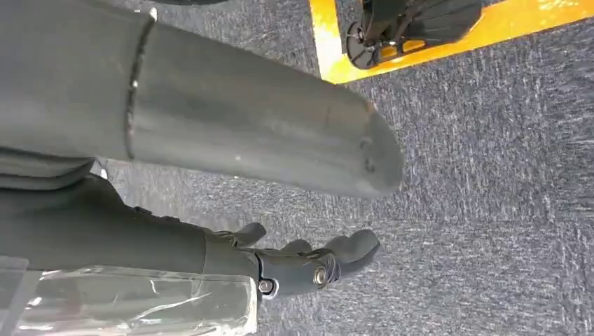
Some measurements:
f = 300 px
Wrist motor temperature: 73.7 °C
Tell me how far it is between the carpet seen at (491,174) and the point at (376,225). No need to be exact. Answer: About 9 in, straight-line.
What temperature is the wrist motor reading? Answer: 73.7 °C
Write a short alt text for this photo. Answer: Dark grey robotic parts, including a hand with fingers, are seen above a grey carpeted floor with yellow tape on it.
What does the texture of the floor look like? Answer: Flecked, with light and dark streaks
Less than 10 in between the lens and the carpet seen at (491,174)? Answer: no
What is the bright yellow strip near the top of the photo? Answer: It looks like a line of tape or marking on the floor.
